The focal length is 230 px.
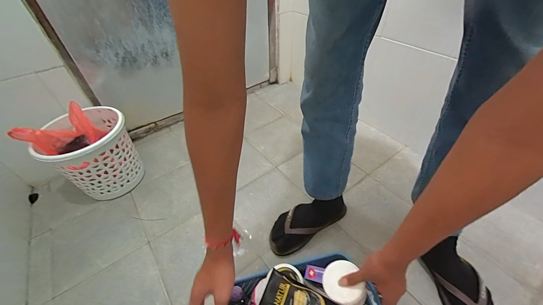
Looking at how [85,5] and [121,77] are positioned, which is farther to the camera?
[121,77]

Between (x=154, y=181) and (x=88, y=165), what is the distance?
221 millimetres

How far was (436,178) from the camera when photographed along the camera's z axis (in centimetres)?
29.0

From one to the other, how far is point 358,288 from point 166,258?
53.4 cm

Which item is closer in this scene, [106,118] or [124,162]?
[124,162]

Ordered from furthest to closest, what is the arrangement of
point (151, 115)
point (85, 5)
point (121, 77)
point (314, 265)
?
point (151, 115) → point (121, 77) → point (85, 5) → point (314, 265)

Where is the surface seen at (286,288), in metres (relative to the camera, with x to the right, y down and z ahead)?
(0.032, 0.281, 0.478)

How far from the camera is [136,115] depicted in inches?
38.81

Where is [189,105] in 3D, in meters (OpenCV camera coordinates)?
(-0.097, -0.056, 0.273)

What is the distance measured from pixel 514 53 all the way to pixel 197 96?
17.11 inches

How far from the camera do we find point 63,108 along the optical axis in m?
1.063

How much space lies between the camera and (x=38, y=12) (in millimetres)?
704

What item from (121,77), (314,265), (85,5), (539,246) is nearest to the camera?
(314,265)

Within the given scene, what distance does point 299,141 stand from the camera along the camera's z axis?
1025 mm

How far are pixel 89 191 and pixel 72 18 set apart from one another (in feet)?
1.897

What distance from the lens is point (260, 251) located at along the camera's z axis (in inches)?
26.89

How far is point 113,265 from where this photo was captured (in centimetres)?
67.2

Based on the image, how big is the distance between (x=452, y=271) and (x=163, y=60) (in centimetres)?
119.2

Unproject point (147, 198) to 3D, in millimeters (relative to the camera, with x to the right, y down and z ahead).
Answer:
(-447, 166, 833)

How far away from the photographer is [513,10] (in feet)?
1.029

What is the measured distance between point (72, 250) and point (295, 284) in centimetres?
70.2

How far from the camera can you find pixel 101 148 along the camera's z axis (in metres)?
0.703
